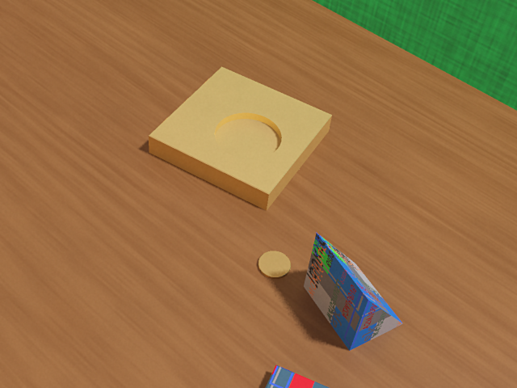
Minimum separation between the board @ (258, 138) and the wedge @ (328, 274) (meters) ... 0.055
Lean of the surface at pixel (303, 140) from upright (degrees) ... 90
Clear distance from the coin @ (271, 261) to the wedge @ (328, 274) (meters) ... 0.011
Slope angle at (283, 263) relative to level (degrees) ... 0
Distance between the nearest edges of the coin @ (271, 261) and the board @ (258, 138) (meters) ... 0.031
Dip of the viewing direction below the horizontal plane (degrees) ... 48
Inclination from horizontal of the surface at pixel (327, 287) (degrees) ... 90
